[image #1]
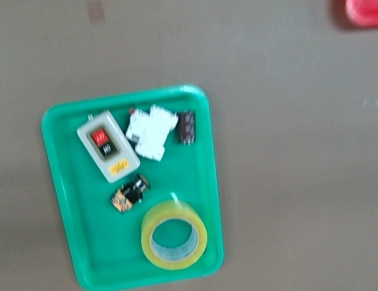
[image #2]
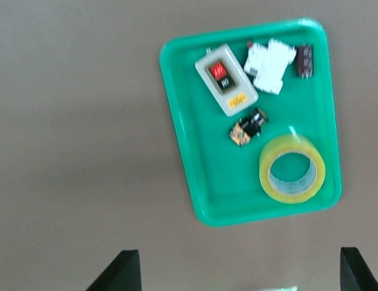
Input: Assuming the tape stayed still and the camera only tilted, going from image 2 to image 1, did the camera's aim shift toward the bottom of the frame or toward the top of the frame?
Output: toward the top of the frame
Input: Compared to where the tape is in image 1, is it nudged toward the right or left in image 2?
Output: right
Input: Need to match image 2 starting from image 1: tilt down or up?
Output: down
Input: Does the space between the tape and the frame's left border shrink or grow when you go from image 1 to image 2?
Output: grow
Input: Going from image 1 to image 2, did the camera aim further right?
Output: no
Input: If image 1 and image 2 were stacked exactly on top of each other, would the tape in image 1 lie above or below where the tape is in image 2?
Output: below
